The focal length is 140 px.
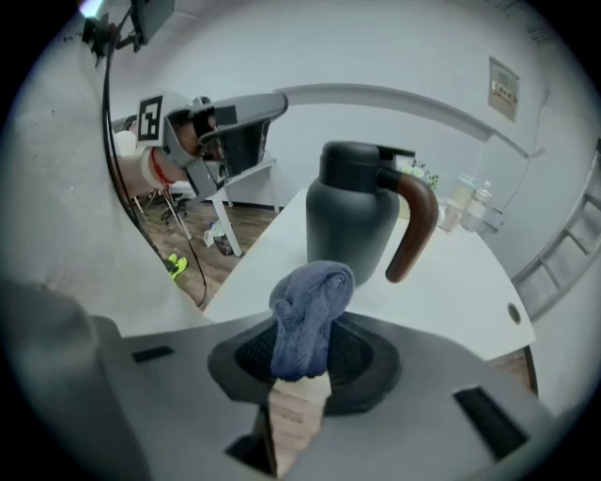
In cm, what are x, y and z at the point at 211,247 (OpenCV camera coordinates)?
(-102.6, 10.1, 144.3)

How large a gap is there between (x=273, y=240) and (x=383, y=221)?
27.7cm

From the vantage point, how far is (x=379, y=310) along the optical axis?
229 millimetres

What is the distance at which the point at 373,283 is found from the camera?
0.888 ft

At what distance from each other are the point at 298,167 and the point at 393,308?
5.239 feet

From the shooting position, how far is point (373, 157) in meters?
0.133

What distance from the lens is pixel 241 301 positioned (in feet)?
0.846

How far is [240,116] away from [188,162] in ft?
0.281

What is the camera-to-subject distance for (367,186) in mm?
150

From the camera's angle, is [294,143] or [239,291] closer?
[239,291]

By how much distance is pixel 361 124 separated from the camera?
1052 mm

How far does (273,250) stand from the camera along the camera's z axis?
349 millimetres

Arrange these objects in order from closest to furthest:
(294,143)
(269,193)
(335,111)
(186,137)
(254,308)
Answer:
(186,137), (254,308), (335,111), (294,143), (269,193)

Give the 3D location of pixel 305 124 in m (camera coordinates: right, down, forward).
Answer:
(0.030, -1.136, 1.189)

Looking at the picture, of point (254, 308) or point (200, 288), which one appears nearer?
point (254, 308)

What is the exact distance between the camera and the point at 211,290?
105.9cm

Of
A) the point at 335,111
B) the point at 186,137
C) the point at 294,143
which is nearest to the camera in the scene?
the point at 186,137

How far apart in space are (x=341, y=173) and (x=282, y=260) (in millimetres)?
233

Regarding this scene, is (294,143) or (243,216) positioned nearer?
(294,143)

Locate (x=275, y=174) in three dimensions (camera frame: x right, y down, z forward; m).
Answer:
(-0.330, -0.786, 1.630)

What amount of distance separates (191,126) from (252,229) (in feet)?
5.250

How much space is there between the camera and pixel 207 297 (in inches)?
40.05

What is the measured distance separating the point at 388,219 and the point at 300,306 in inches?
6.08
